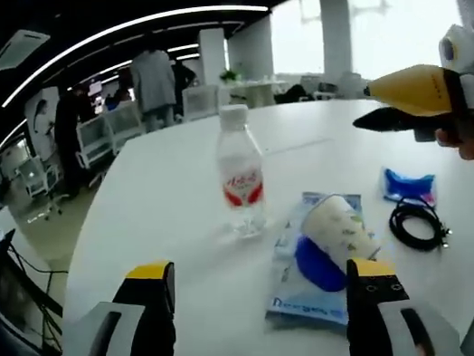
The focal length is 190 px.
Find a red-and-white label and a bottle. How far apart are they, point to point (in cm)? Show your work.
Red-and-white label: at (242, 189), depth ~ 22.0 cm
Bottle: at (239, 155), depth ~ 20.5 cm
Offset in the image plane ~ 3.8 cm
Depth offset = 22.0 - 20.5 = 1.5 cm
Distance = sqrt(offset in the image plane**2 + depth offset**2) = sqrt(3.8**2 + 1.5**2) = 4.1 cm
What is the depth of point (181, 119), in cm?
197.3
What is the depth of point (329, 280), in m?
0.187
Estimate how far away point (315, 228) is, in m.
0.194
